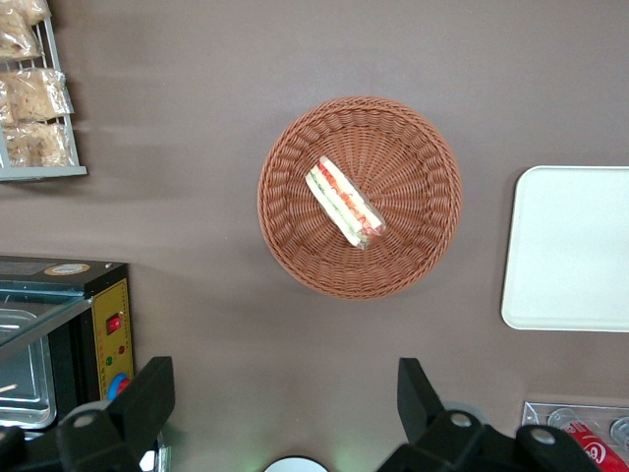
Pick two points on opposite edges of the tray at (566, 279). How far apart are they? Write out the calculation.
True size ≈ 26.7 cm
Opposite edges: (565, 166), (565, 329)
Apparent size = 329 - 166 = 163 px
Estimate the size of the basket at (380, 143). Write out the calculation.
True size ≈ 29.0 cm
Opposite edges: (257, 197), (461, 197)
Apparent size = 461 - 257 = 204 px
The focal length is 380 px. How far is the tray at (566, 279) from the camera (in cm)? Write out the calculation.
Distance from the camera = focal length · true size / apparent size = 380 · 26.7 / 163 = 62.2 cm
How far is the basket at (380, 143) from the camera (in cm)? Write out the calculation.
Distance from the camera = focal length · true size / apparent size = 380 · 29.0 / 204 = 54.0 cm
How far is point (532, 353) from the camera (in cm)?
64.1
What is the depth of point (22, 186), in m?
0.628
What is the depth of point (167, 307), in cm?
66.0
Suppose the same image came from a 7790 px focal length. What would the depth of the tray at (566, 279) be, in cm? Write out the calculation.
Distance from the camera = focal length · true size / apparent size = 7790 · 26.7 / 163 = 1276.0 cm
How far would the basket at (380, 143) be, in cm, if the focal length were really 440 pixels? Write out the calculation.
Distance from the camera = focal length · true size / apparent size = 440 · 29.0 / 204 = 62.5 cm
